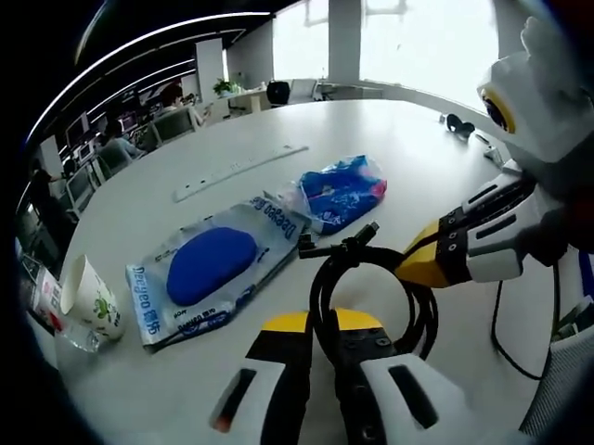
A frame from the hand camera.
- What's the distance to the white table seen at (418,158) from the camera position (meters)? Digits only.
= 0.386
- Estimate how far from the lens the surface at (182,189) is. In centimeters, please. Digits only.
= 30.6
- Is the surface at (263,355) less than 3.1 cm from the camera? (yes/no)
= No.
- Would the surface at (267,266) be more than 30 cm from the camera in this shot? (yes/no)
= No.
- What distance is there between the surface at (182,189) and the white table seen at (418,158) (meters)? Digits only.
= 0.502
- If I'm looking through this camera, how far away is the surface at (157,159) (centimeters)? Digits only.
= 47.4
